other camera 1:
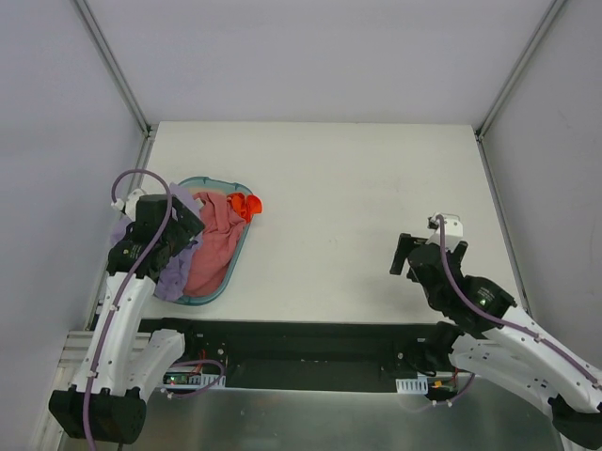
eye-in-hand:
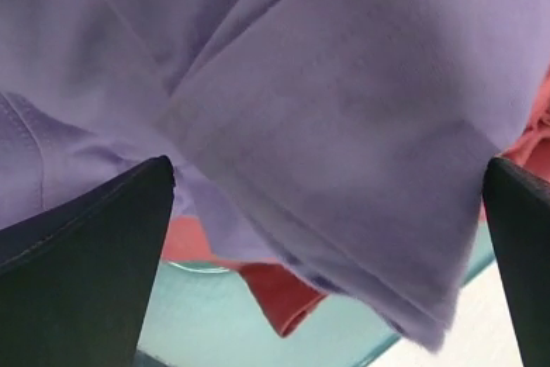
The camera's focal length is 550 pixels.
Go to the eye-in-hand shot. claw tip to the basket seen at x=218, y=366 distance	227 mm
